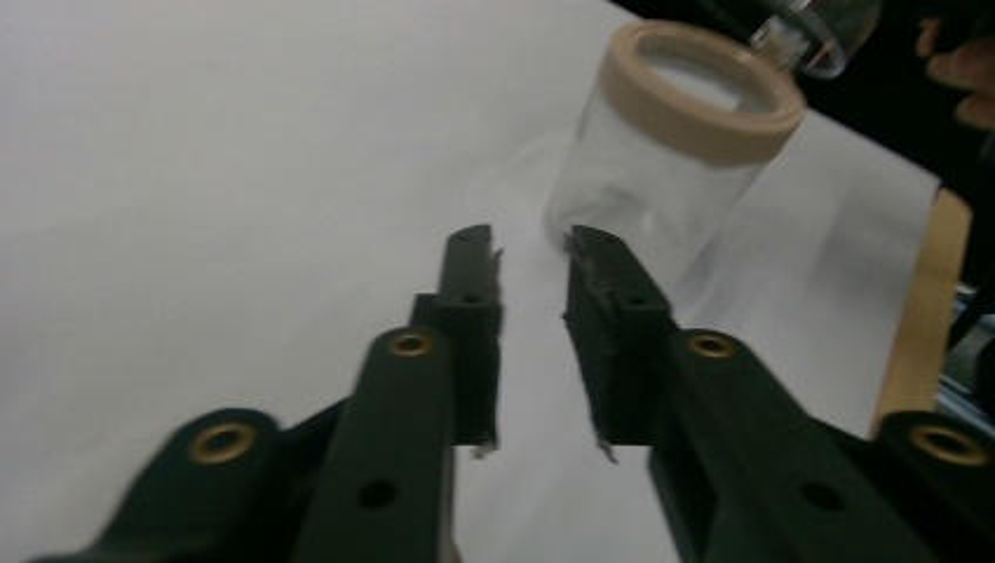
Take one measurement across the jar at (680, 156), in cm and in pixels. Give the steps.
Real size ≈ 6.9 cm
Edges: (583, 118), (749, 183)
Size in the image = √((749 − 583)² + (183 − 118)²) = 178 px
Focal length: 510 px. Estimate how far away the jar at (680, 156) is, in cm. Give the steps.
Depth = focal length × real size ÷ size in the image = 510 × 6.9 ÷ 178 = 19.8 cm
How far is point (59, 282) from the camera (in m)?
0.180
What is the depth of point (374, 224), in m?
0.233
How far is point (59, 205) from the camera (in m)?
0.202
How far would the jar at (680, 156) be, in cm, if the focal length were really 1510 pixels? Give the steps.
Depth = focal length × real size ÷ size in the image = 1510 × 6.9 ÷ 178 = 58.5 cm
